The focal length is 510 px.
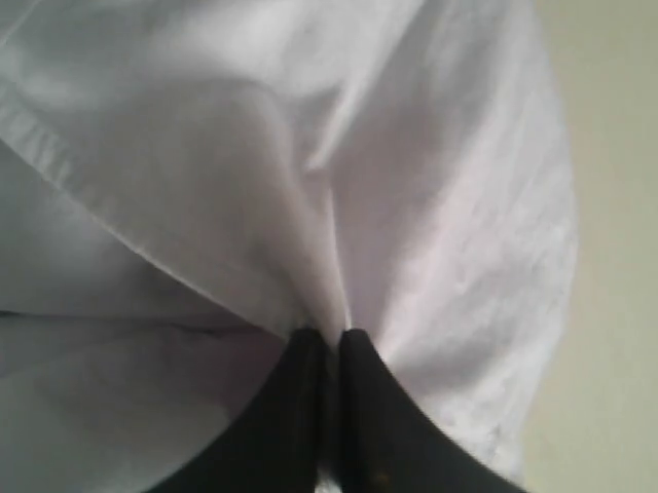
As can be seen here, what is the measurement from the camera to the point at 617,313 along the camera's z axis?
30.6cm

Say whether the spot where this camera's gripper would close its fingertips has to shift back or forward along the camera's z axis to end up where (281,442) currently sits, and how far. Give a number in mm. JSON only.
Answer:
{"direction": "back", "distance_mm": 48}

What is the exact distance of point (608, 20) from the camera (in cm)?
23.9

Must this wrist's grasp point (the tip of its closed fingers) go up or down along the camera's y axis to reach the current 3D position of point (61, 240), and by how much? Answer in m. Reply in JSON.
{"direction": "up", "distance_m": 0.028}

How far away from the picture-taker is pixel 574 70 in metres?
0.24

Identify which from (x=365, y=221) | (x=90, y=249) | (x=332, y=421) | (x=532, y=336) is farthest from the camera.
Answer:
(x=532, y=336)

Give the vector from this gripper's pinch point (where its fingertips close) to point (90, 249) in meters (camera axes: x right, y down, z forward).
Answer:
(-0.068, -0.026, 0.027)

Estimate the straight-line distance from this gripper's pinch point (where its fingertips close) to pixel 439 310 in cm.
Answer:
12.0

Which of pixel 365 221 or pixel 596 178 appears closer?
pixel 365 221

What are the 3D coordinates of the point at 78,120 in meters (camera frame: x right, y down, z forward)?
(-0.069, -0.029, 0.142)

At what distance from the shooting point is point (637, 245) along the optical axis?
0.970 feet

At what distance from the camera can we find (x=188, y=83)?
0.15 m

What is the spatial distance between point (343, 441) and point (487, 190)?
0.532ft

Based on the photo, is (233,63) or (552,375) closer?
(233,63)

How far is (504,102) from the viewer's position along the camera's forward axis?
0.22 meters

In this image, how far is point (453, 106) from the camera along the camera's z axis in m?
0.21

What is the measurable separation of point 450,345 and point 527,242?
0.214ft

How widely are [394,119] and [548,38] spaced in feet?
0.29

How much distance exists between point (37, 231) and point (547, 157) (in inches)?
8.56

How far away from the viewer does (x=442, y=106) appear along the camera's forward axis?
20.3 centimetres

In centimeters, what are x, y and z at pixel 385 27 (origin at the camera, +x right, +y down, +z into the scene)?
(2.1, -7.4, 18.9)

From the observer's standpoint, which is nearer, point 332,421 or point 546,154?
point 332,421

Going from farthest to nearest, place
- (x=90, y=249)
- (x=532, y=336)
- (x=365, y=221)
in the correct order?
1. (x=532, y=336)
2. (x=365, y=221)
3. (x=90, y=249)

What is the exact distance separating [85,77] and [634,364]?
347 mm

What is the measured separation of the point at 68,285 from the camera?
0.486 ft

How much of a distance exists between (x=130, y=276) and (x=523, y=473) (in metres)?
0.27

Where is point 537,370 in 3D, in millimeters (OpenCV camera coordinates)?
(114, 78, 277)
